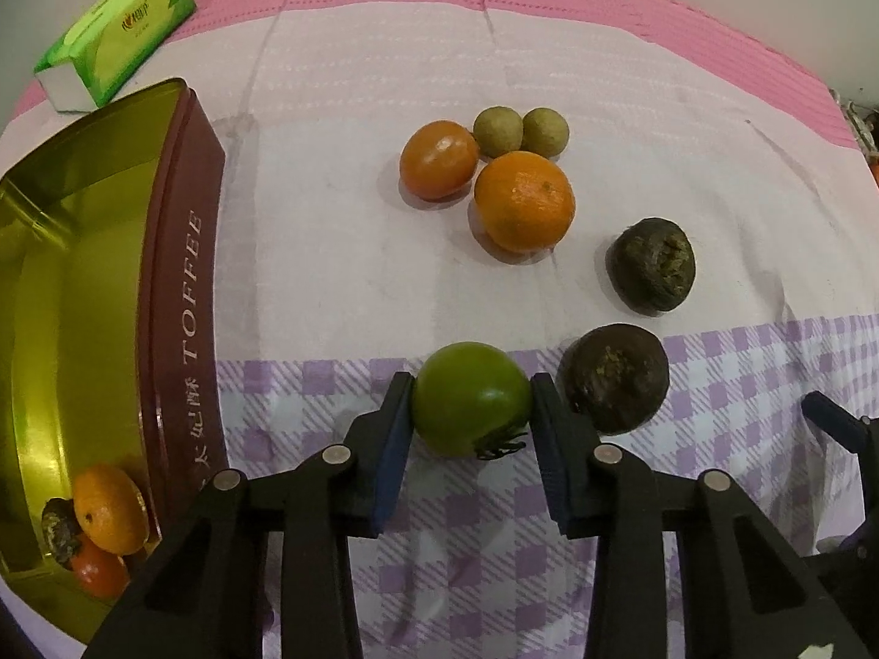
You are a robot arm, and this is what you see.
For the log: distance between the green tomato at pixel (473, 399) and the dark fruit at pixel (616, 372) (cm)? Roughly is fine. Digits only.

6

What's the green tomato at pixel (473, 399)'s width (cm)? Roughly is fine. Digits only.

3

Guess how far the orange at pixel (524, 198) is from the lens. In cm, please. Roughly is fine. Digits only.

14

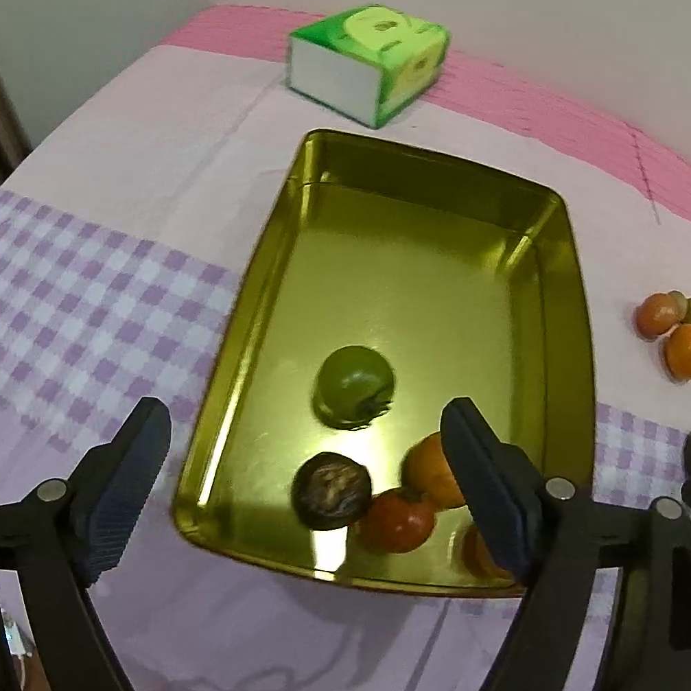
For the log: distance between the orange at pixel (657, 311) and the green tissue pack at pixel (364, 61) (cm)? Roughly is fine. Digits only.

29

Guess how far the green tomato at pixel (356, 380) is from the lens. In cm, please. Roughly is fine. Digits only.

19

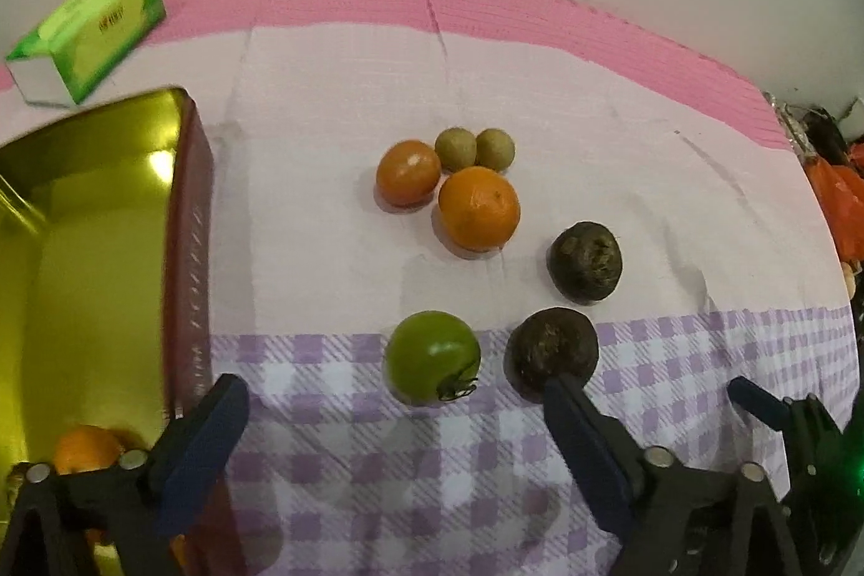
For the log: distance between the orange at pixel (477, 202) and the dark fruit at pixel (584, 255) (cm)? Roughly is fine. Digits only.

6

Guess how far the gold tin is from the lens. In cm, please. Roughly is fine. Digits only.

15

